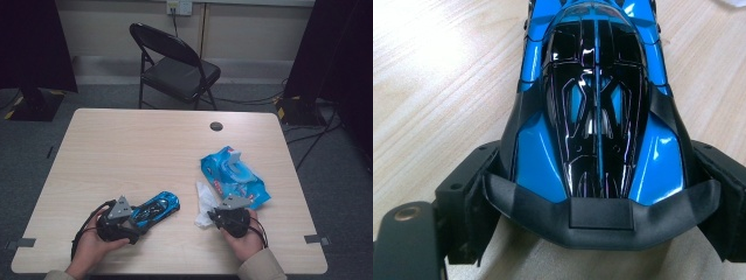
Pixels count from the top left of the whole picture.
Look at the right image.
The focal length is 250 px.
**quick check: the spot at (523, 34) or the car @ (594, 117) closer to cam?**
The car @ (594, 117).

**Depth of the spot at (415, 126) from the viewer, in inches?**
4.9 in.

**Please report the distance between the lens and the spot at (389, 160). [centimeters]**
11.6 cm.

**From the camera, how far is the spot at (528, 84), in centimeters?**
8.8 cm.

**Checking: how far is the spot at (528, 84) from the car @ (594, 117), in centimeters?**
2.8 cm.

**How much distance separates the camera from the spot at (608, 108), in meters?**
0.077 m.

